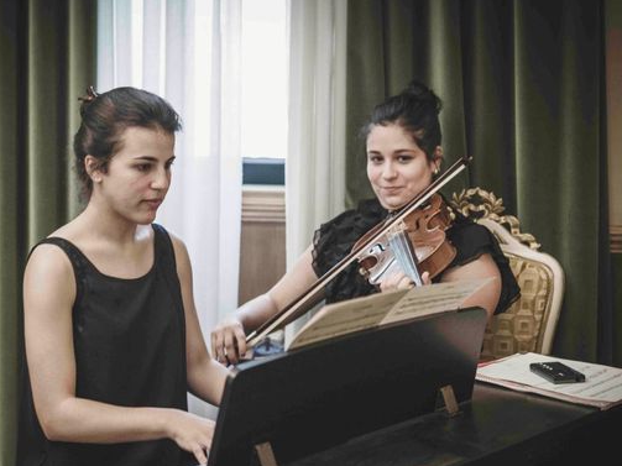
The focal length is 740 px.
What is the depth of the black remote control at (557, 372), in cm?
140.7
